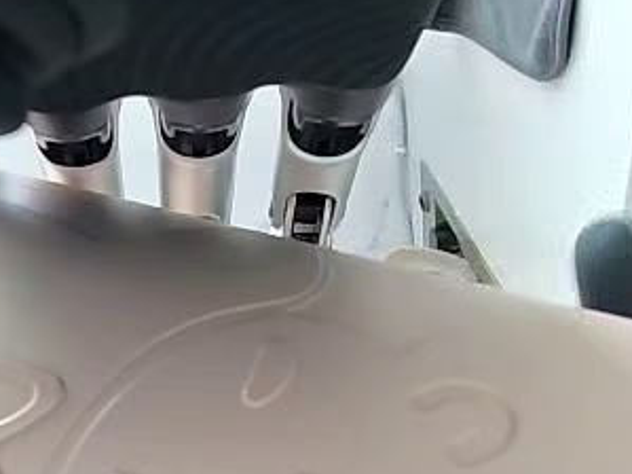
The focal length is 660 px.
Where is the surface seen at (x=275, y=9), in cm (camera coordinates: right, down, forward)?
(-0.5, -2.4, 7.7)

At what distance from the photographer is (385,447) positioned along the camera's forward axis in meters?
0.087

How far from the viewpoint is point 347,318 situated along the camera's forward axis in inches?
3.71

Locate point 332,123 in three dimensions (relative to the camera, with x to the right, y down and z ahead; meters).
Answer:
(0.002, -0.019, 0.124)

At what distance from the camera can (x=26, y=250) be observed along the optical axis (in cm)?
9.1

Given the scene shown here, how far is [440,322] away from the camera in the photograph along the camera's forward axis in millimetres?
95

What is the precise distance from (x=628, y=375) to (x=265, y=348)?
4.6cm

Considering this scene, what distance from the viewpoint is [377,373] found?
91 mm

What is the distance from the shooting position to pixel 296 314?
0.094 m

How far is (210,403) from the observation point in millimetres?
87

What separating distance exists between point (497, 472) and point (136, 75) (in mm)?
65

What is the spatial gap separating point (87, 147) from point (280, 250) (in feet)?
0.200

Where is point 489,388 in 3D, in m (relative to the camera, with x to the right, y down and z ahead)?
(0.022, 0.020, 0.092)

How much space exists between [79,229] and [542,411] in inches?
2.65

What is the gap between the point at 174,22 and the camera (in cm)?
7.3

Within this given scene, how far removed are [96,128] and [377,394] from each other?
3.19 inches

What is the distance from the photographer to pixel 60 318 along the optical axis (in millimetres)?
87

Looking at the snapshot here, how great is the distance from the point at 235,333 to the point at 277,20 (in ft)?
0.128
